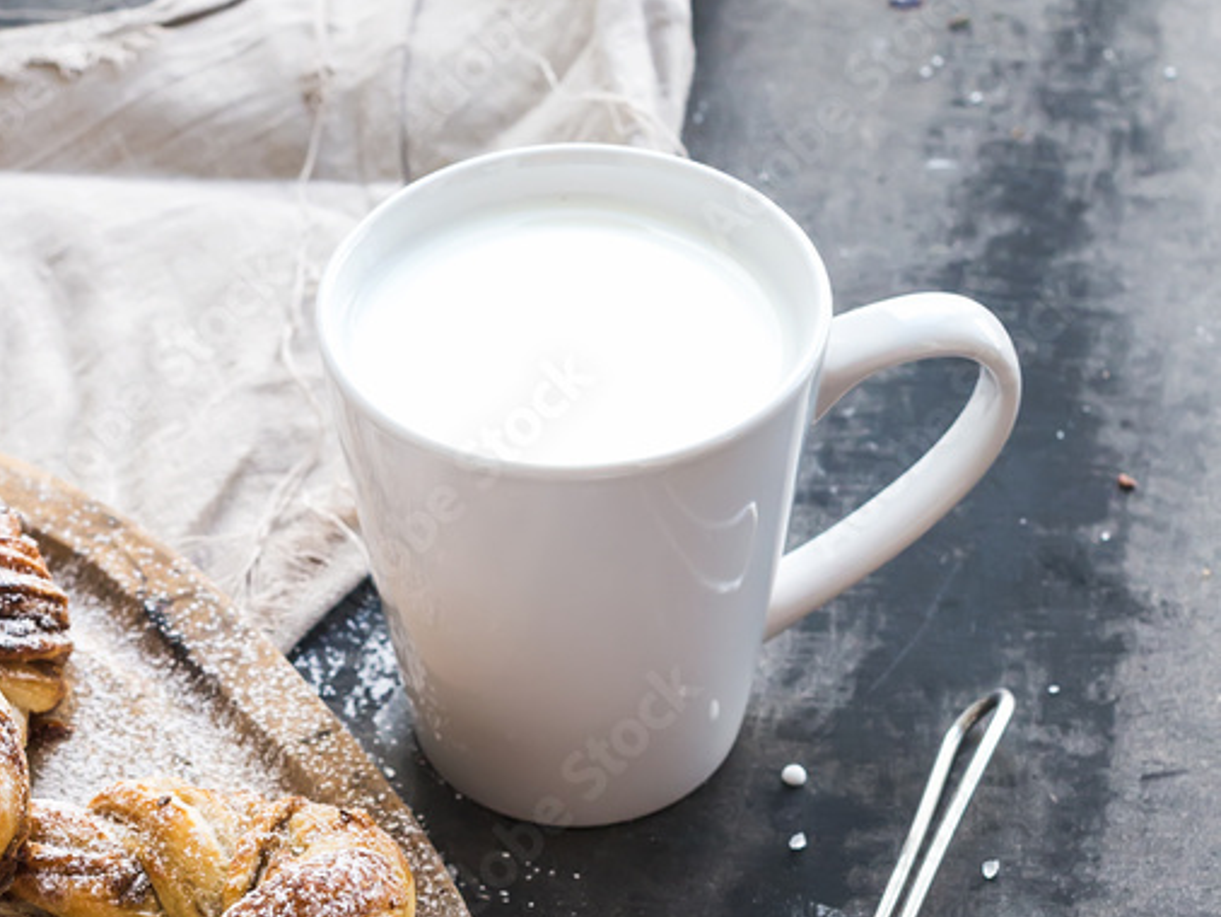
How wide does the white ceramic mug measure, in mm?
Roughly 103 mm.

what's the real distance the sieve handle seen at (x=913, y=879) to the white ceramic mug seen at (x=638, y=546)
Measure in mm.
Roughly 97 mm.

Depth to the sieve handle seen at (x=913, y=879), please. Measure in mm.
Roughly 609 mm.

